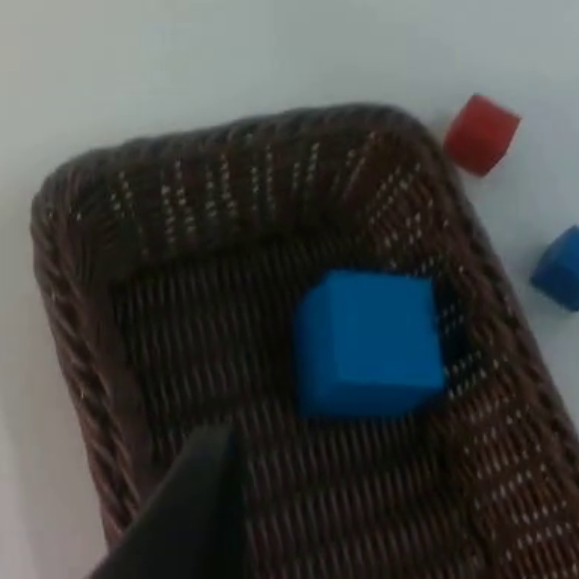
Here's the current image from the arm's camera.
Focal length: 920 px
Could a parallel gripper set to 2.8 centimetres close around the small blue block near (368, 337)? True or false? false
